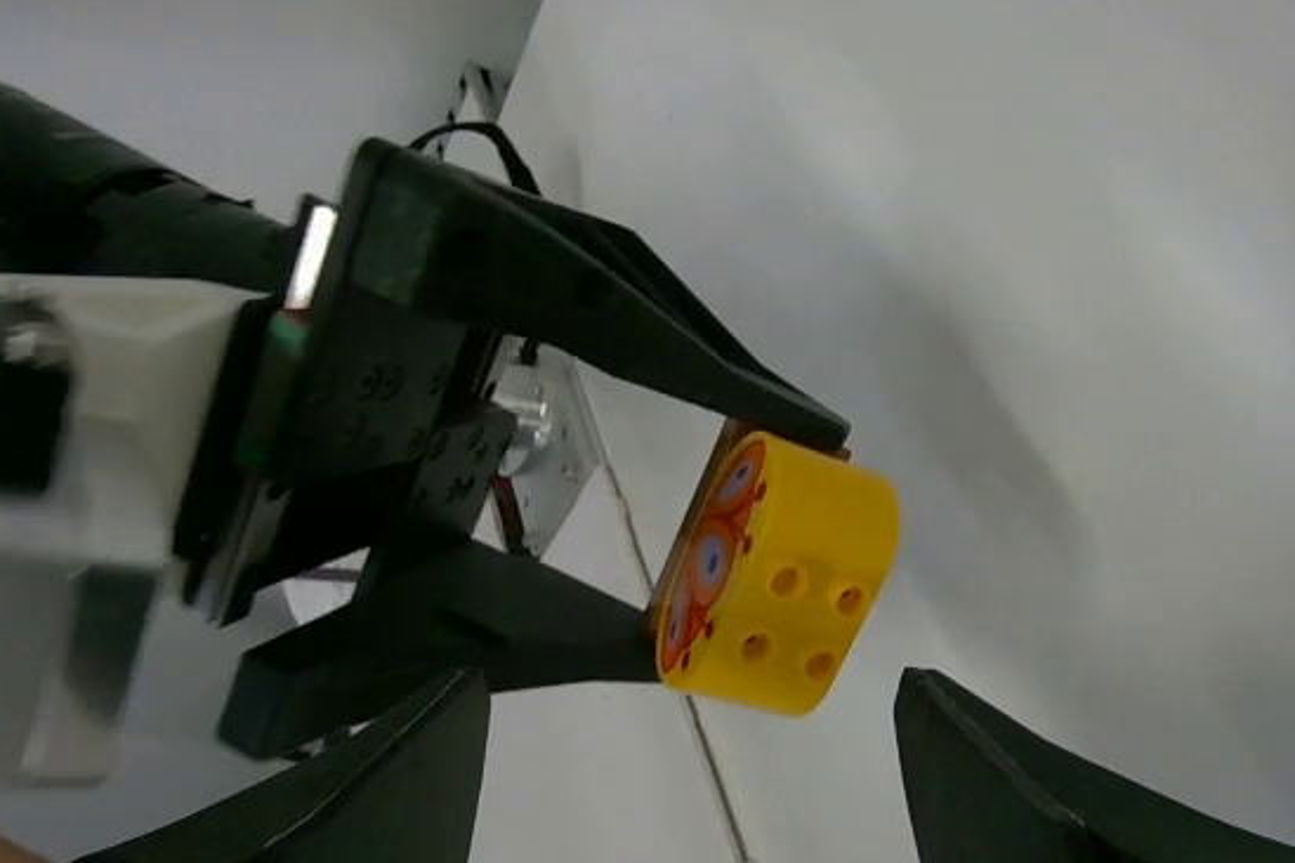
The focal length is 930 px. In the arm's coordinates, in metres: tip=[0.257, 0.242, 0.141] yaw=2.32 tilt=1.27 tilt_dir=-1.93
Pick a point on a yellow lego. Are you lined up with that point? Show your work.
Yellow lego: at (781, 562)
Going straight down, the gripper lands at: (1191, 695)
Error right in the picture ≈ -0.021 m
Error up in the picture ≈ 0.027 m
Picture right, in the arm's axes = (cos(yaw), sin(yaw)) = (cos(2.32), sin(2.32)) = (-0.681, 0.732)
Picture up, in the arm's axes = (-sin(yaw), cos(yaw)) = (-0.732, -0.681)
Move = error right * picture right + error up * picture up = -0.021 * (-0.681, 0.732) + 0.027 * (-0.732, -0.681) = (-0.005, -0.034) m
Goal = tip + move = (0.257, 0.242) + (-0.005, -0.034) = (0.252, 0.208) m
Distance to move = sqrt((-0.005)^2 + (-0.034)^2) = 0.034 m
Lined up (within 0.02 m)? 0.034 >= 0.02, so no
